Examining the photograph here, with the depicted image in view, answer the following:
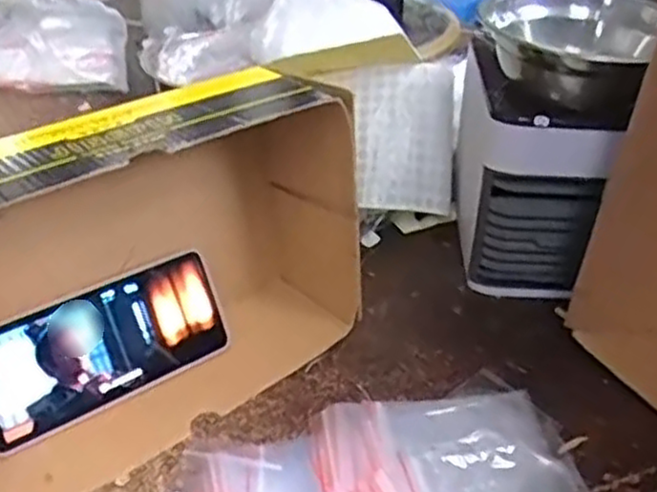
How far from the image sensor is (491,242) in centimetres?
58.2

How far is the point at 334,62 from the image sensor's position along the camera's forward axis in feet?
2.21

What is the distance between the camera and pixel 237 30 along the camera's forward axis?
903 mm

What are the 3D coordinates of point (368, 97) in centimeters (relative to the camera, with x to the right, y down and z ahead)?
(3.6, -13.3, 65.9)

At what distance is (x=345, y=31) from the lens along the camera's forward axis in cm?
84.8

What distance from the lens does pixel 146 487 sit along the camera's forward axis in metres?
0.46

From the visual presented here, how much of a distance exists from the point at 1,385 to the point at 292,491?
189 mm

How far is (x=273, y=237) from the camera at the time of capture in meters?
0.59

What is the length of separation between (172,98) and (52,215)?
0.10m

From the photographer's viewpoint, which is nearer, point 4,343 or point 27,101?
point 4,343

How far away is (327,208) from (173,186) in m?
0.11

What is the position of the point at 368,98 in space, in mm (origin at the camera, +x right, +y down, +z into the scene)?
(36, -132, 659)

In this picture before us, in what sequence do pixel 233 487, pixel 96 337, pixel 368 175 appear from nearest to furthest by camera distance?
pixel 233 487 → pixel 96 337 → pixel 368 175

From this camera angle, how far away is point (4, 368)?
466 mm

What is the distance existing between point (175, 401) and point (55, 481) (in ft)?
0.29

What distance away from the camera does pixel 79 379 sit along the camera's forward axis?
48.8 centimetres

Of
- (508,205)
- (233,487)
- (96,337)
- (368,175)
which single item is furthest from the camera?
(368,175)

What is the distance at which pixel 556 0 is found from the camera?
567 mm

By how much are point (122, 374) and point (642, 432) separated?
1.138ft

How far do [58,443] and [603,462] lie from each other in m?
0.34

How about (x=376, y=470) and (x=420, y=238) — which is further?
(x=420, y=238)

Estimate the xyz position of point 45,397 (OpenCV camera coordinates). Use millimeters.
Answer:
(-177, 94, 478)

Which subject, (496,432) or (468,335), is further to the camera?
(468,335)
